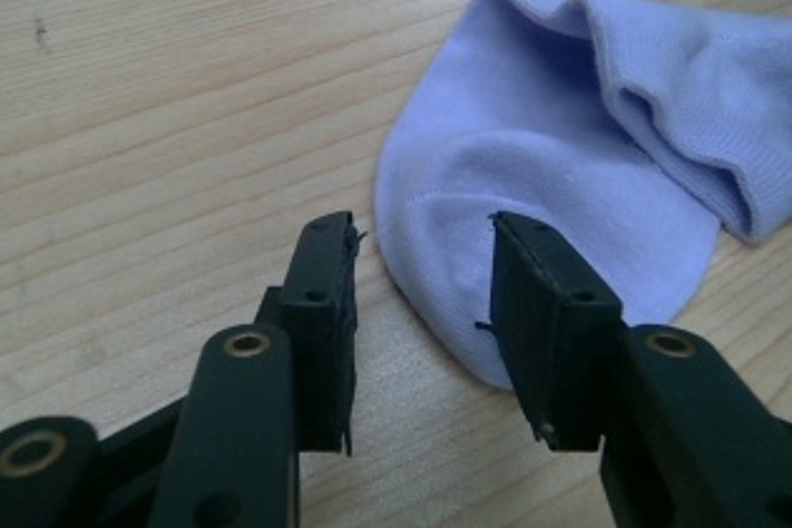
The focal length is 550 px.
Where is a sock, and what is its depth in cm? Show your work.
Pixel: (639, 119)
Opposite edges: (378, 168), (790, 217)
Size in the image = sqrt((790 - 378)^2 + (217 - 168)^2) = 415 px
Real size: about 9.7 cm
Distance from the camera = focal length * real size / size in the image = 550 * 9.7 / 415 = 12.9 cm
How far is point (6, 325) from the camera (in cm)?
11.7
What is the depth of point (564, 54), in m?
0.137
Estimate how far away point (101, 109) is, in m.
0.145
